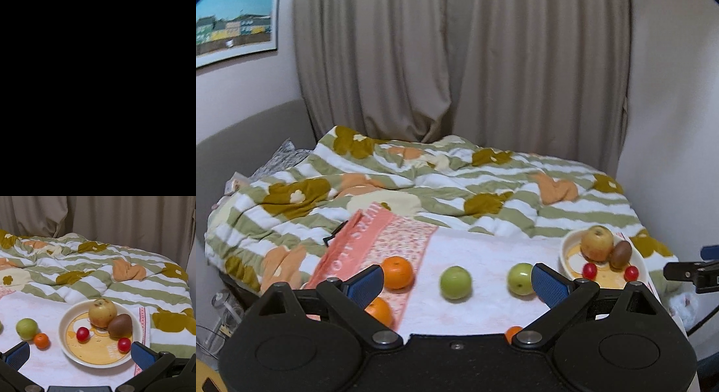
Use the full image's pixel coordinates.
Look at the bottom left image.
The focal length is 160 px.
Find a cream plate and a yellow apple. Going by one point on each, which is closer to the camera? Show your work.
Cream plate: pixel (68, 313), depth ≈ 40.7 cm
Yellow apple: pixel (102, 313), depth ≈ 36.7 cm
Depths: 36.7 < 40.7
Closer to the camera: yellow apple
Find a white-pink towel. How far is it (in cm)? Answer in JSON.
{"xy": [45, 366], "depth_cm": 32.9}
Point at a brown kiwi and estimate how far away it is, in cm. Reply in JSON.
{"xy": [119, 326], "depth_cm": 35.1}
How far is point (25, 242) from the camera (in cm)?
114.1
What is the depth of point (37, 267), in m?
1.028
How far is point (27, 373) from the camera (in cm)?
31.5
